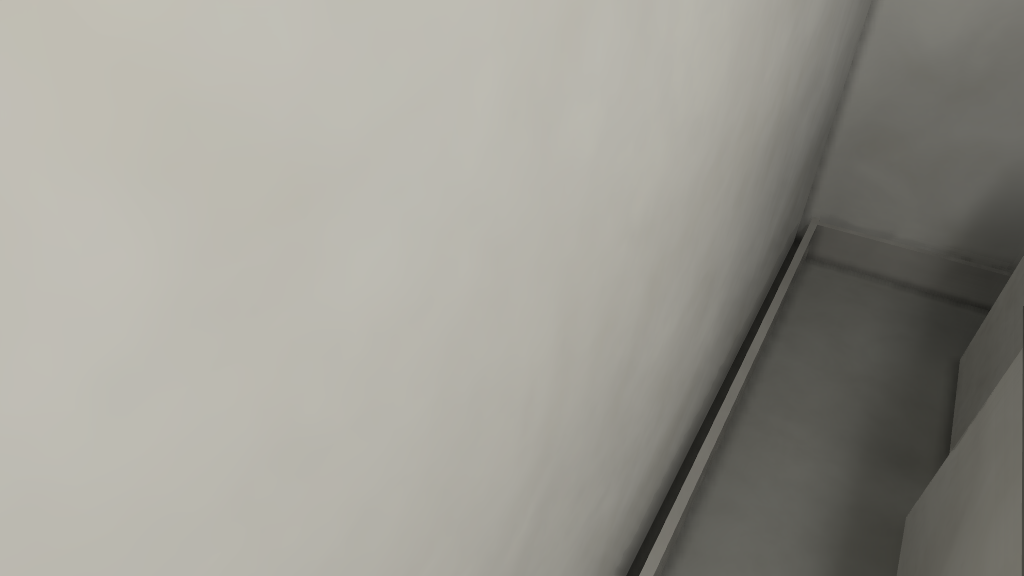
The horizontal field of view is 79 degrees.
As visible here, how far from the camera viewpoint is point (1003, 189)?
242.4 cm

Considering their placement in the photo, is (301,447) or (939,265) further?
(939,265)

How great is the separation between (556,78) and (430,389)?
0.241 metres

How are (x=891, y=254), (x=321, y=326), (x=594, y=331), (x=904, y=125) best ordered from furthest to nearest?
(x=891, y=254) → (x=904, y=125) → (x=594, y=331) → (x=321, y=326)

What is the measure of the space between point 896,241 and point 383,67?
301.6 centimetres

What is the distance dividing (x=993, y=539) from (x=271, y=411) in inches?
53.59

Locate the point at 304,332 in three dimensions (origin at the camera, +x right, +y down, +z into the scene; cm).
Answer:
(-10.5, 2.2, 31.4)

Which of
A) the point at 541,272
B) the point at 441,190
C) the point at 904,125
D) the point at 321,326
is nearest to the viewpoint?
the point at 321,326

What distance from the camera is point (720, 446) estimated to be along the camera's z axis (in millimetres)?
2078

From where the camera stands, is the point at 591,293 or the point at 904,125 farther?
the point at 904,125

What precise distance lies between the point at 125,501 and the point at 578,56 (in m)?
0.397

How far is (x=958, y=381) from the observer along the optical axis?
88.52 inches

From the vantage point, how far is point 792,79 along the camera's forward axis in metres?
1.362

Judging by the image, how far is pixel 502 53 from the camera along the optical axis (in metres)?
0.382

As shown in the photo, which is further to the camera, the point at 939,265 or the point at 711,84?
the point at 939,265

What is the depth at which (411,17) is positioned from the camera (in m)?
0.305

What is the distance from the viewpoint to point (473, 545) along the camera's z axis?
62.3cm

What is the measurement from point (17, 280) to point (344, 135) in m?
0.142

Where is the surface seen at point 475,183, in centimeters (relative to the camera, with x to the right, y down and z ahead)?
(-2.4, -6.8, 40.4)

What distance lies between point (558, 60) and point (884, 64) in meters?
2.525

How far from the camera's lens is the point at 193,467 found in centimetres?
28.1

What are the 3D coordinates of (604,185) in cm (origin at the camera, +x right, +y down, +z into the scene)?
(9.0, -9.9, 60.3)

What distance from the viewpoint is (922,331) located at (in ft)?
8.192
